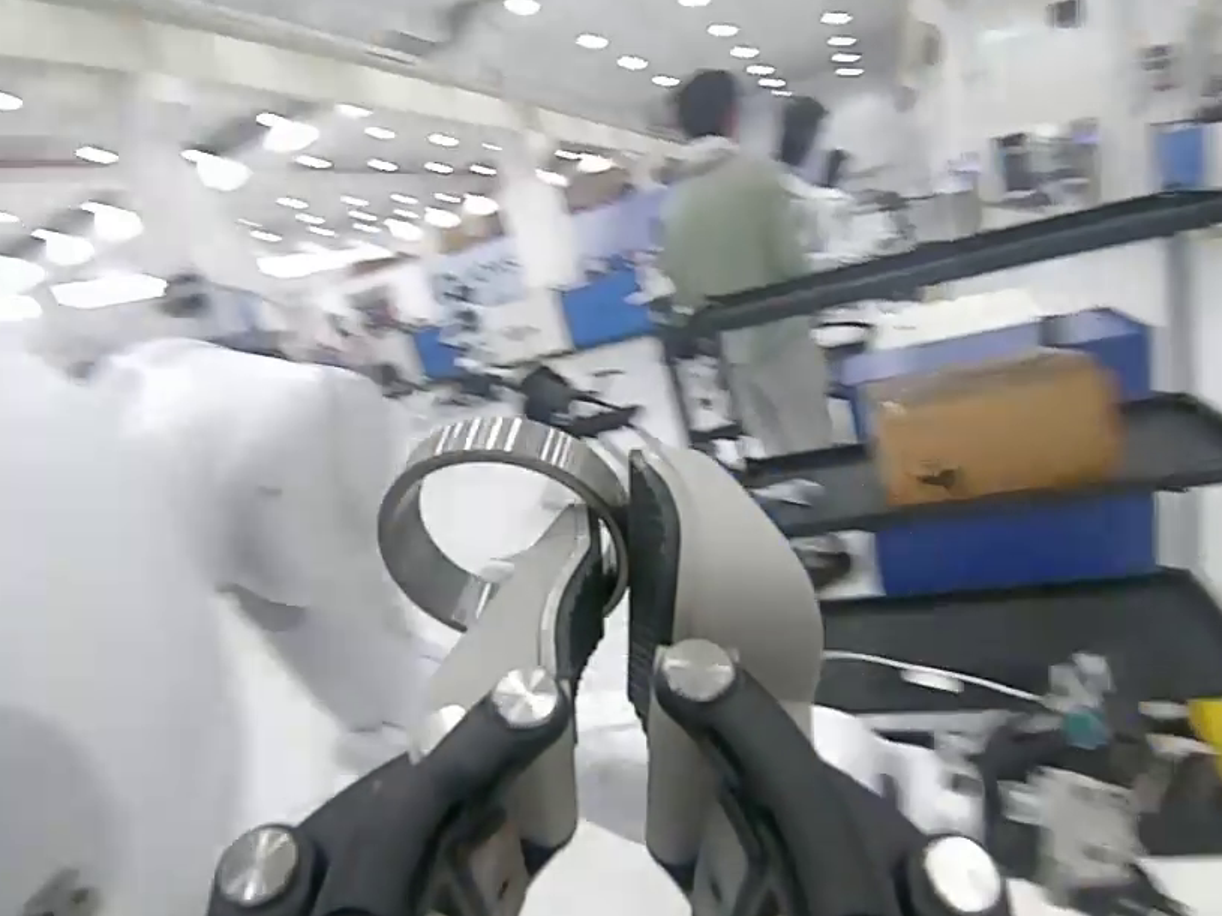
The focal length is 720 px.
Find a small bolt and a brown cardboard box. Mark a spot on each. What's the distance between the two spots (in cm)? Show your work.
Small bolt: pixel (257, 865), depth ≈ 7.0 cm
Brown cardboard box: pixel (1036, 420), depth ≈ 97.4 cm
Offset across the image ≈ 66.1 cm
Depth offset = 97.4 − 7.0 = 90.4 cm
Straight-line distance = √(offset across the image² + depth offset²) = √(66.1² + 90.4²) = 112.0 cm
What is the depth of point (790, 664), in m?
0.101
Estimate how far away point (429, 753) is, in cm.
8.1
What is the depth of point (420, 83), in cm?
590.1
